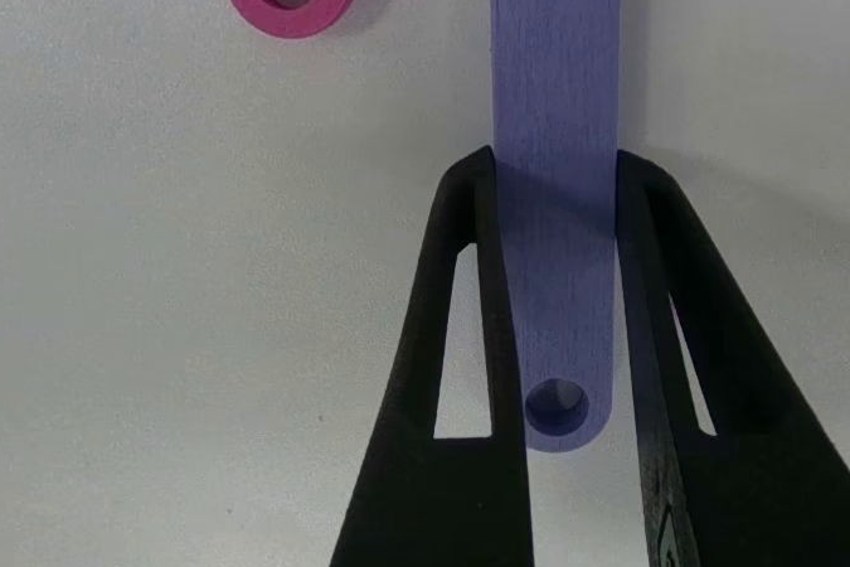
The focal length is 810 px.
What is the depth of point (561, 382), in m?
0.125
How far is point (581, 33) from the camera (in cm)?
10.7
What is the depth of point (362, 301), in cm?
12.8
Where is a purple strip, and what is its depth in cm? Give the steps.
Position in the image: (555, 67)
Opposite edges: (496, 160), (616, 160)
Span in pixels = 616 - 496 = 120 px
Physical span ≈ 1.6 cm
Distance = focal length · physical span / span in pixels = 810 · 1.6 / 120 = 10.8 cm
